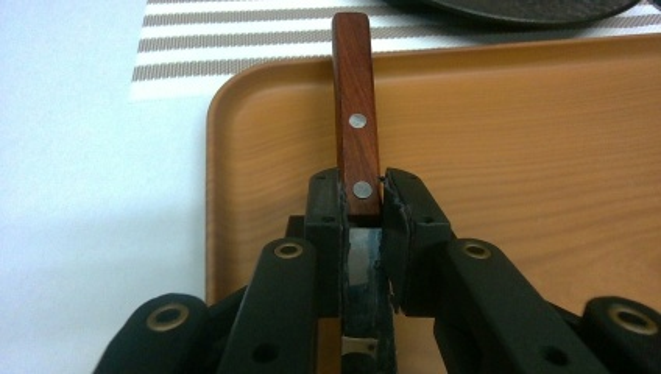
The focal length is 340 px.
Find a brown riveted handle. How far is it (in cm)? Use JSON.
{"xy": [351, 39], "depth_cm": 12.4}
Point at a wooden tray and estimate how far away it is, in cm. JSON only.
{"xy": [519, 123], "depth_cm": 16.4}
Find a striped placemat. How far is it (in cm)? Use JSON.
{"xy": [208, 38], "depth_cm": 19.1}
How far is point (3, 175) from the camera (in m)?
0.140
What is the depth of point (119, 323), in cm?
11.3
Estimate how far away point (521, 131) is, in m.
0.162
